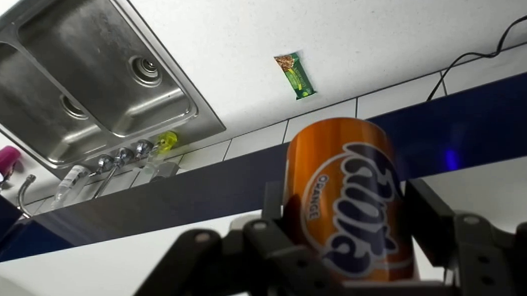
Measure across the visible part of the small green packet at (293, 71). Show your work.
Real size ≈ 11.8 cm
Edge pixels: (285, 55), (306, 96)
Apparent size = √((306 − 285)² + (96 − 55)²) = 46 px
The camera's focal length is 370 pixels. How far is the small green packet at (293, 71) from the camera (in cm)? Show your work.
Depth = focal length × real size ÷ apparent size = 370 × 11.8 ÷ 46 = 94.9 cm
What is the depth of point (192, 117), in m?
1.067
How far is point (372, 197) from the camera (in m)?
0.141
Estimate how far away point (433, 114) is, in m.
0.246
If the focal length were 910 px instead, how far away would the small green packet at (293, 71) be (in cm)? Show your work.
Depth = focal length × real size ÷ apparent size = 910 × 11.8 ÷ 46 = 233.4 cm
